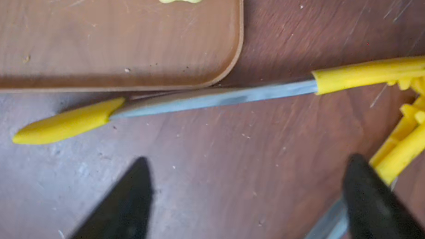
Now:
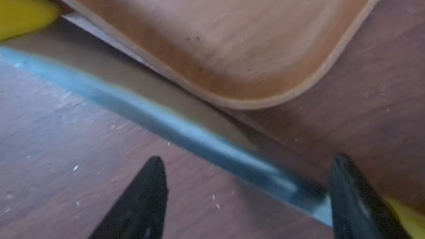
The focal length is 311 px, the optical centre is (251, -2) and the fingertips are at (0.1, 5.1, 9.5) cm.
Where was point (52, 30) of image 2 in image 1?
[126, 103]
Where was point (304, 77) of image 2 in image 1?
[239, 47]
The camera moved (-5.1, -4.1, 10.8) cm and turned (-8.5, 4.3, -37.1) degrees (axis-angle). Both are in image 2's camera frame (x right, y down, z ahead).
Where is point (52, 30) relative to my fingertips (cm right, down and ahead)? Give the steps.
In image 1: (126, 103)
Lens distortion: small, but non-square pixels can throw off triangulation
Estimated depth ~ 10.0 cm
Right of the camera = (x - centre x) * depth / focal length = (52 - 251) * 10.0 / 311 = -6.4 cm
Down from the camera = (y - centre y) * depth / focal length = (30 - (-2)) * 10.0 / 311 = 1.0 cm
From the fingertips = (right, down, depth) - fingertips = (-6.4, 1.0, 10.0) - (0.1, 5.1, 9.5) = (-6.5, -4.1, 0.5) cm
Between the fingers? no
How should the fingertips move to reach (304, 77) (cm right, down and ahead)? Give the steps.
In image 1: (239, 47)
Lens distortion: small
Without the rotation = (239, 47) rotated by (8.5, -4.3, 37.1) degrees = (205, -21)
Disparity in x = 205 - 304 = -99 px
Pixels from centre = 205 - 251 = -46 px
Depth = (focal length * move right - pixels from centre * move ahead) / disparity = (311 * (-5.1) - (-46) * 10.8) / (-99) = (-1586.1 - (-496.8)) / (-99) = -1089.3 / (-99) = 11.0 cm
Right of the camera ~ 1.9 cm
Down from the camera ~ 2.6 cm
From the fingertips = (right, down, depth) - fingertips = (1.9, 2.6, 11.0) - (0.1, 5.1, 9.5) = (1.8, -2.5, 1.5) cm
Between the fingers? no
